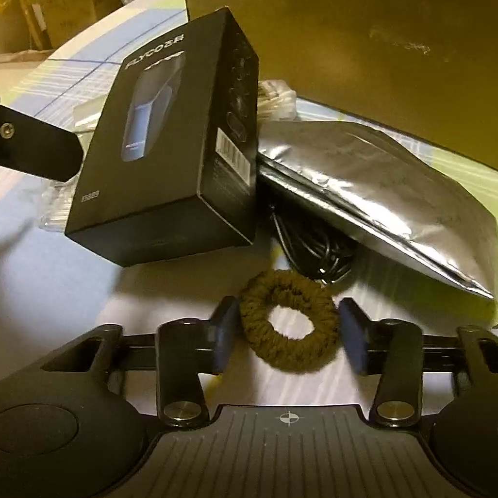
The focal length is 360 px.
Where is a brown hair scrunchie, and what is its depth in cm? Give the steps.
Location: (288, 289)
Endpoints: (289, 270), (289, 371)
Apparent span = 371 - 270 = 101 px
Real span: about 4.7 cm
Distance from the camera = focal length * real span / apparent span = 360 * 4.7 / 101 = 16.8 cm
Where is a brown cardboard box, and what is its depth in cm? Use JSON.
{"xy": [439, 41], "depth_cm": 19.5}
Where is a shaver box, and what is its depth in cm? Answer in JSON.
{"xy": [166, 179], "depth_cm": 12.8}
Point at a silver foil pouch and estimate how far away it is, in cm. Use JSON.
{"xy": [344, 171], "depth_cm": 16.4}
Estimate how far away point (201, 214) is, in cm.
13.0
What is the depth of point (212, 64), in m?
0.151
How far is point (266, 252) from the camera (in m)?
0.192
